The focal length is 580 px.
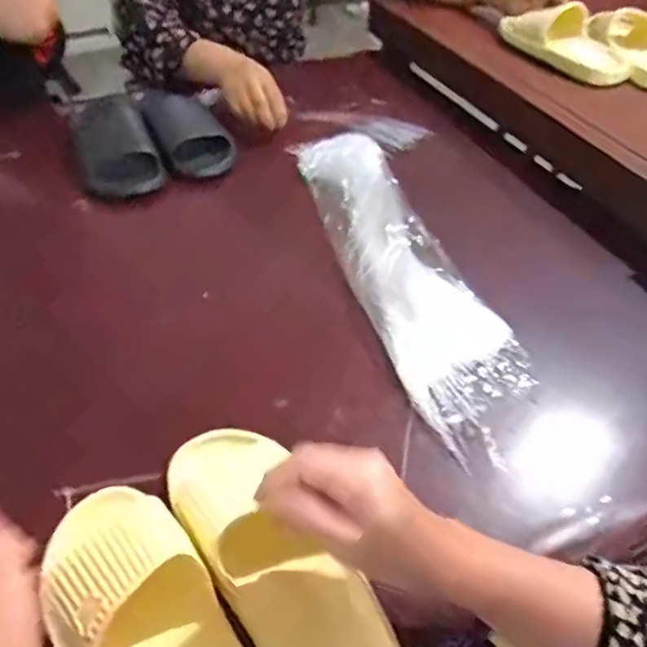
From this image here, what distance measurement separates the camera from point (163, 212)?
0.846m

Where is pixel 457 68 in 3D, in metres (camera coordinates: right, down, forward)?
(0.227, -0.432, 0.986)

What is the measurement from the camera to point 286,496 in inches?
14.00

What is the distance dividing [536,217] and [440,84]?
0.404 metres

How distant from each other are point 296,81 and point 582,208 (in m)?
0.754

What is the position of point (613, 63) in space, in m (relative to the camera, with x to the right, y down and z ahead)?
(0.466, -0.417, 0.936)

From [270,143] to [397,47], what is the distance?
0.347m

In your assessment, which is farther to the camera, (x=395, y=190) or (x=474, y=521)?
(x=395, y=190)

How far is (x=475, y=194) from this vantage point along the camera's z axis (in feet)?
2.849

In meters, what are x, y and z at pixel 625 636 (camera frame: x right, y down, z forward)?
(0.175, 0.182, 0.338)

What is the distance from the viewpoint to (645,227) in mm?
669

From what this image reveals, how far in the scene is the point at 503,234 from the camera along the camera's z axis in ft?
2.689

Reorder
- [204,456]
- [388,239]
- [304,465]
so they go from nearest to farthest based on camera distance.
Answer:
[304,465] < [204,456] < [388,239]

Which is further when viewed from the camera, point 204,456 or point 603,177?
point 603,177

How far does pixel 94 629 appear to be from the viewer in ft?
1.188

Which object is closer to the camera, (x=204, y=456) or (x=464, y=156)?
(x=204, y=456)

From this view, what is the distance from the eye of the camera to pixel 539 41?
0.909 metres

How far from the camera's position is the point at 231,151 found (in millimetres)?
848

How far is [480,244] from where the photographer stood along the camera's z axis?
2.797 ft

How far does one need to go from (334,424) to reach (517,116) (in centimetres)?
59.4

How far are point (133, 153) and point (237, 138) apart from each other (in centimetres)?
21.7

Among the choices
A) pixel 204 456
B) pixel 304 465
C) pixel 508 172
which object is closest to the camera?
pixel 304 465

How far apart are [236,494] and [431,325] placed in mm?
259
